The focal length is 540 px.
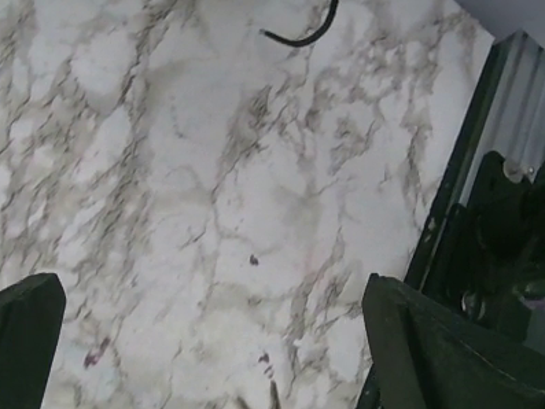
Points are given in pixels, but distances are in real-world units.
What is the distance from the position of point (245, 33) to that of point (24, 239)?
28.1 cm

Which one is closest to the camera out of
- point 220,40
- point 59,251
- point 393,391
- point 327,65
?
point 393,391

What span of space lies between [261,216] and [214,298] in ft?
0.278

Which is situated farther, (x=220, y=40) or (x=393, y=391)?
(x=220, y=40)

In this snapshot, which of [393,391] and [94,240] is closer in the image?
[393,391]

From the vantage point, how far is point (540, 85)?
713mm

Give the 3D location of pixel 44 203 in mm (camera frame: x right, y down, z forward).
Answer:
(-165, -1, 379)

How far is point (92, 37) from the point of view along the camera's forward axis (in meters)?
0.437

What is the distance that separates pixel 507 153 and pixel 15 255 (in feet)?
1.768

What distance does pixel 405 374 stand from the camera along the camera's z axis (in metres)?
0.116

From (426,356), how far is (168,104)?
1.262 feet

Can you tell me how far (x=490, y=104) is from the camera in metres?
0.656

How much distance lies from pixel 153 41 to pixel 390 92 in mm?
261

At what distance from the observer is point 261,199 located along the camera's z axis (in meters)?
0.468

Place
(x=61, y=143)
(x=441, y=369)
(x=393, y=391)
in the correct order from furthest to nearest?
(x=61, y=143) > (x=393, y=391) > (x=441, y=369)

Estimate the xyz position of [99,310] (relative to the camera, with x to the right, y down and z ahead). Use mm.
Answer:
(-124, 76, 375)

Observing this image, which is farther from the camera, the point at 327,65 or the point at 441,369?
the point at 327,65

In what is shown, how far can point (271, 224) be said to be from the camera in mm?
465

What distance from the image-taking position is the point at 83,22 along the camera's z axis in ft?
1.433

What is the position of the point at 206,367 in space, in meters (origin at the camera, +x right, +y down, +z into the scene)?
(-0.050, 0.123, 0.400)

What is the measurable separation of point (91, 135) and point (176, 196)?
0.268 ft

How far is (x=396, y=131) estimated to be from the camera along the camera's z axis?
1.879ft

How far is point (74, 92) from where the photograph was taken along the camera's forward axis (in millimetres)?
415
